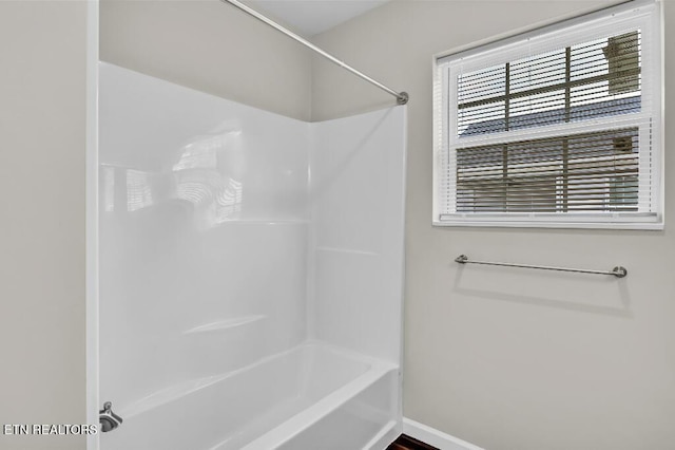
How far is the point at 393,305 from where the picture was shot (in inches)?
84.9

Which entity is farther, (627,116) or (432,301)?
(432,301)

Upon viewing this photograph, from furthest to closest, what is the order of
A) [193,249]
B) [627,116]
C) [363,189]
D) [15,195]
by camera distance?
[363,189]
[193,249]
[627,116]
[15,195]

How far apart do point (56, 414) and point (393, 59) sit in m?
2.21

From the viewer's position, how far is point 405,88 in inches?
84.4

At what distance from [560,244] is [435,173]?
71 centimetres

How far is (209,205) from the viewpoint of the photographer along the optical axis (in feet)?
6.40

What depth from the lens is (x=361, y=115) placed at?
229 centimetres

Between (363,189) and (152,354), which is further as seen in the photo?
(363,189)

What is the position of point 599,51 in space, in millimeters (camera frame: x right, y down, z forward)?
(1172, -776, 1621)

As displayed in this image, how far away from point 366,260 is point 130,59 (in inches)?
64.5

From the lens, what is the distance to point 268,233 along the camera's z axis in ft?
7.47

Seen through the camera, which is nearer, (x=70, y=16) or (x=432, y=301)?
(x=70, y=16)

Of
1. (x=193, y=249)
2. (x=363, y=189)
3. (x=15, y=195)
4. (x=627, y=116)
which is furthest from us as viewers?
(x=363, y=189)

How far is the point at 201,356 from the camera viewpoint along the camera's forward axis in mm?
1929

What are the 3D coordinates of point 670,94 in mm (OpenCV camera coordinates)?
(1313, -514, 1430)

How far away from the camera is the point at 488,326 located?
187cm

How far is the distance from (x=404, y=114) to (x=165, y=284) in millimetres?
1587

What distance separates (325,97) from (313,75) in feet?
0.72

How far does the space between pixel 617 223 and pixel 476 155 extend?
705mm

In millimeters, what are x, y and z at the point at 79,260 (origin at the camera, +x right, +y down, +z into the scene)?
(-498, 68, 700)

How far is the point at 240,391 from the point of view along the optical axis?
2.06 metres

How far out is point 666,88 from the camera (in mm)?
1438
